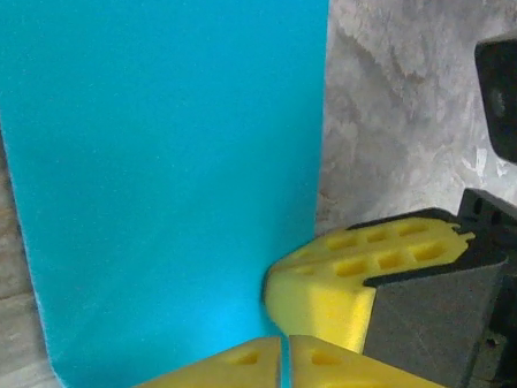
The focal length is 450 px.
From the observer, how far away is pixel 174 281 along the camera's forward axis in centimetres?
11.9

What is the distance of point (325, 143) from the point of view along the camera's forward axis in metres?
0.158

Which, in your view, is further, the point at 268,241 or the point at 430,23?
the point at 430,23

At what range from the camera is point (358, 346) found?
0.124 meters

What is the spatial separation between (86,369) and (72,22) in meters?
0.075

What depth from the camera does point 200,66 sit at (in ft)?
0.351

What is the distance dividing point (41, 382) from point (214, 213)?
56 mm

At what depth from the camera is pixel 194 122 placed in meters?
0.110

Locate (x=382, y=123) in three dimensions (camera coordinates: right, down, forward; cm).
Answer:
(5.2, -2.9, 18.7)

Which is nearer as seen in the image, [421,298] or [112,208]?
[112,208]

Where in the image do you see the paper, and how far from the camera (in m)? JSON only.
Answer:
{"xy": [155, 144], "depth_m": 0.103}

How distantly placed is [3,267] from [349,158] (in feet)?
0.407

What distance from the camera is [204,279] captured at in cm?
12.7

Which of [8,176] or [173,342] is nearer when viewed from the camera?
[8,176]

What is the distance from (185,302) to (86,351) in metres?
0.029

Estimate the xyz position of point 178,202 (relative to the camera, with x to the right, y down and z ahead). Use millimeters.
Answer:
(-20, 2, 113)

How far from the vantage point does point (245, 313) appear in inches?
5.76

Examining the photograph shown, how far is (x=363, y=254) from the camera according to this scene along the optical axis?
141 millimetres
